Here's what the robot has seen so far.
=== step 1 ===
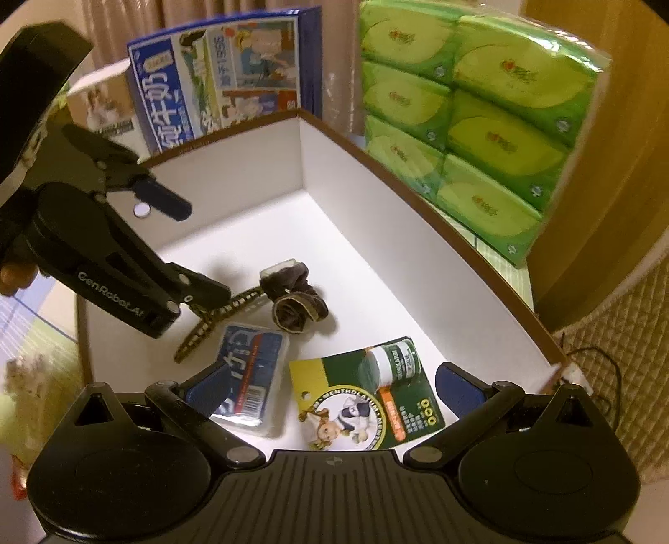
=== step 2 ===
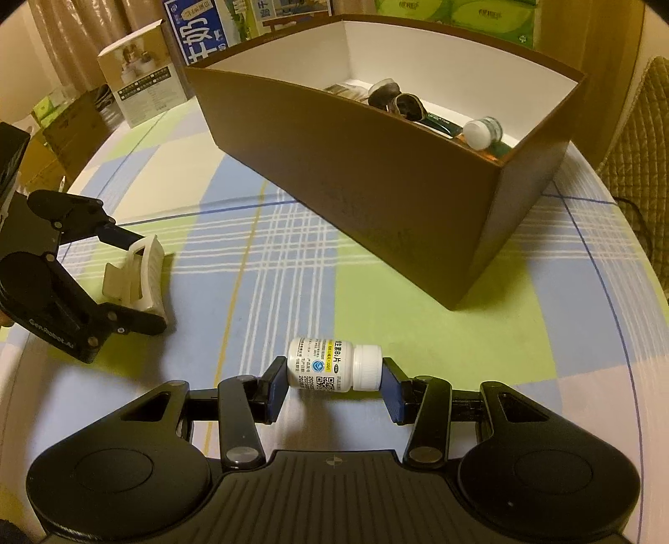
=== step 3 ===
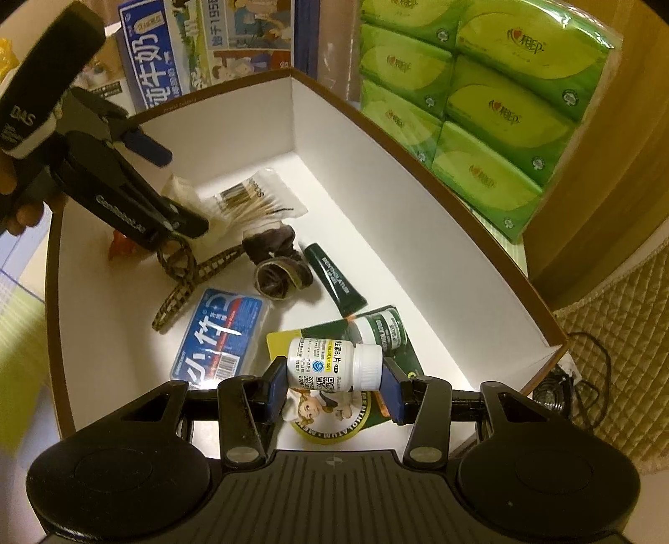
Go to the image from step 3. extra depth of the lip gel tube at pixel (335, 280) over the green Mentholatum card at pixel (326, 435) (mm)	55
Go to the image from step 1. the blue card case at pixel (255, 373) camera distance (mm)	226
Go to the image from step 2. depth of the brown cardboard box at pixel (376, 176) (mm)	162
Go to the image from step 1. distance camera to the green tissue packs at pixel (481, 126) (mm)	254
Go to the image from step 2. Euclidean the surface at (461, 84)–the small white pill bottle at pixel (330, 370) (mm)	358
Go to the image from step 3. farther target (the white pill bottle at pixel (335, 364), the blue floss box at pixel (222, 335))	blue floss box
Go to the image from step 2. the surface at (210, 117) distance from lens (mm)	300
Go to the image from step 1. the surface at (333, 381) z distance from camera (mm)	252
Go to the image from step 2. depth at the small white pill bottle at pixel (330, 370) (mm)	135
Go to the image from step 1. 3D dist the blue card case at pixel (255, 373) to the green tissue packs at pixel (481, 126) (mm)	306
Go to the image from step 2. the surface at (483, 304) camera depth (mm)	198
